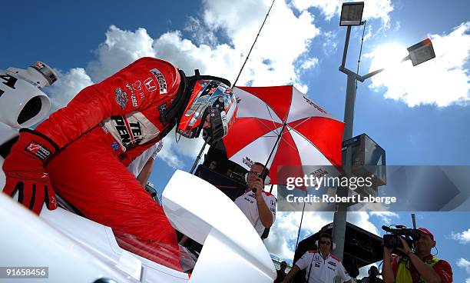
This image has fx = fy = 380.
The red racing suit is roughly 0.52 meters across.
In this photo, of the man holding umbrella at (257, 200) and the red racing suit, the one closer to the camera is the red racing suit.
